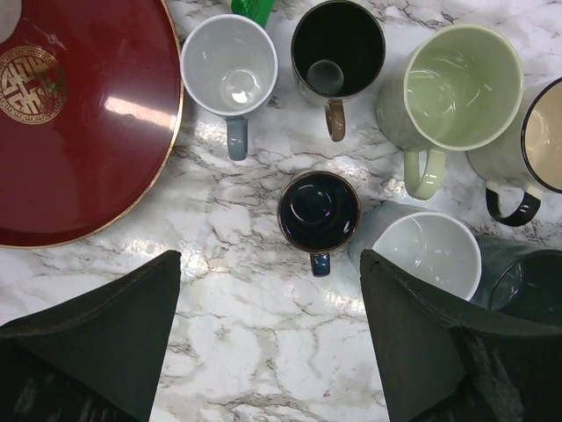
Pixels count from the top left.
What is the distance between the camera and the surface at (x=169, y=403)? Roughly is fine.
~14 inches.
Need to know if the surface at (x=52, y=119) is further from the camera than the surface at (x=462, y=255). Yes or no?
Yes.
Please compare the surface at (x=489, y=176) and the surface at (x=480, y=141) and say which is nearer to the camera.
The surface at (x=480, y=141).
